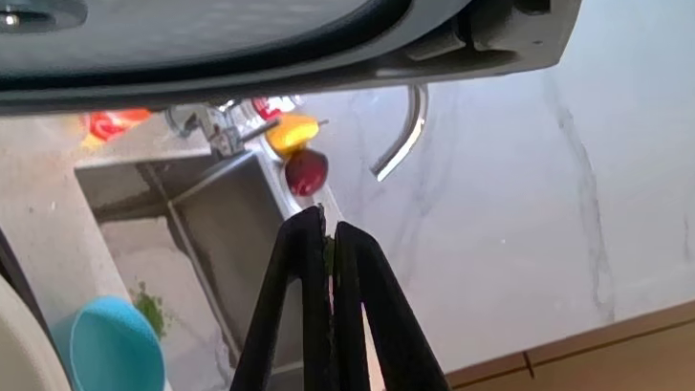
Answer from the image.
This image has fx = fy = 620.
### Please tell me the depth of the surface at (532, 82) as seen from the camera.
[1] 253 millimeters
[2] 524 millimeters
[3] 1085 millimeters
[3] 1085 millimeters

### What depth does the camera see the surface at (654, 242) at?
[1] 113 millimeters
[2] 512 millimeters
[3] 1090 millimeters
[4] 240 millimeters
[3] 1090 millimeters

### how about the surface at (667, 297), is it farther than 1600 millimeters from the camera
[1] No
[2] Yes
[1] No

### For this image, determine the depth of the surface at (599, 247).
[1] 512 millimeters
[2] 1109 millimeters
[2] 1109 millimeters

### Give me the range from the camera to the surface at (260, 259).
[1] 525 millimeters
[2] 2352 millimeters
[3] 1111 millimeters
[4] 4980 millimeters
[3] 1111 millimeters

